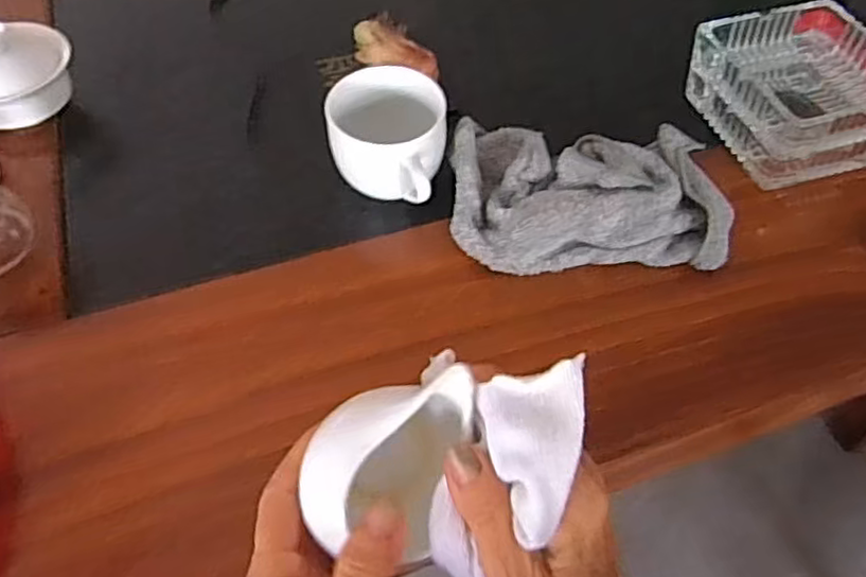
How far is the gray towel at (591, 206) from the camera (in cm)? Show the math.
Edge pixels: (453, 201), (734, 210)
Physical span ≈ 18.6 cm
Apparent span = √((734 - 453)² + (210 - 201)²) = 281 px
Focal length ≈ 720 px
Distance from the camera = focal length · physical span / apparent span = 720 · 18.6 / 281 = 47.7 cm
